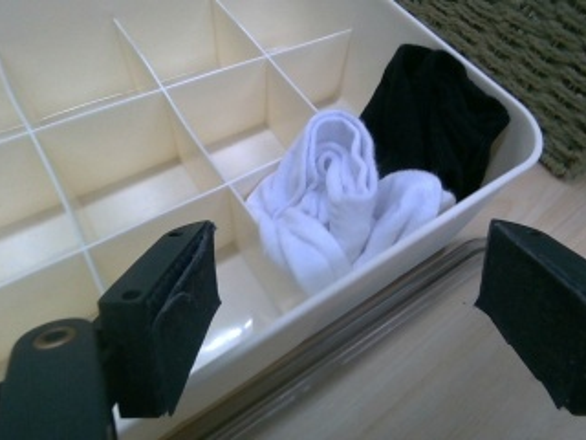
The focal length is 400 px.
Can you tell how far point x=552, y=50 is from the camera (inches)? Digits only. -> 8.6
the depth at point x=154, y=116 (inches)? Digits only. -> 7.7
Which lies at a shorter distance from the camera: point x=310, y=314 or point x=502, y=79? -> point x=310, y=314
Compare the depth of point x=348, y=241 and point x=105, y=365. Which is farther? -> point x=348, y=241
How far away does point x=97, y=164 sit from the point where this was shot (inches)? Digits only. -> 7.8
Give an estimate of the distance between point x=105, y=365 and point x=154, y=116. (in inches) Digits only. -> 6.0
